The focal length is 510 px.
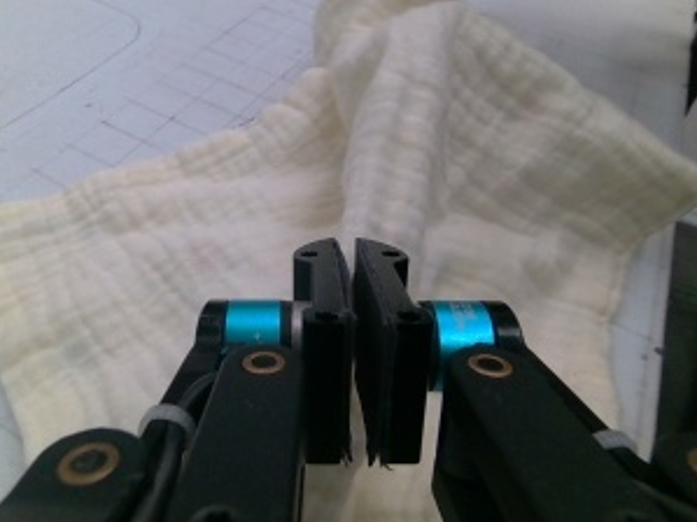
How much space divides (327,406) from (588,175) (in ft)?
0.55

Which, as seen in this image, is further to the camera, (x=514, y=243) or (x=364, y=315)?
(x=514, y=243)

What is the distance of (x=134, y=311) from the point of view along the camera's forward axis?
0.16m

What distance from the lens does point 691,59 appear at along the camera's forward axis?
1.178 feet

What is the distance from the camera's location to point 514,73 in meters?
0.20

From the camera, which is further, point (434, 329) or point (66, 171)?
point (66, 171)

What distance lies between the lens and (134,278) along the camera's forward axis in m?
0.17

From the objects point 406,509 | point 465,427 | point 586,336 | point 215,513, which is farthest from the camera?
point 586,336

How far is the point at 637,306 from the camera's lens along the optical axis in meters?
0.20

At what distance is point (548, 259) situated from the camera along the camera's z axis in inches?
7.94

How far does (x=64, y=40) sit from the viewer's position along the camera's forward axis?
256 millimetres

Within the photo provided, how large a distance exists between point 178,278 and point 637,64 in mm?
310

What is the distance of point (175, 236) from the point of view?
0.604ft

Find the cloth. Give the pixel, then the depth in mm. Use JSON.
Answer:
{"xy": [152, 234], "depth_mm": 184}

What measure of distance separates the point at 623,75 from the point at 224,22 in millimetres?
240

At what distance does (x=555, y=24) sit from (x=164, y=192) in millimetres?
290

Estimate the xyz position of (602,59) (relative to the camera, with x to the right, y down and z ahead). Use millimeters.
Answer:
(155, -124, 326)

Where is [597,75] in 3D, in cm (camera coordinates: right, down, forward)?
(14.5, -10.9, 31.2)
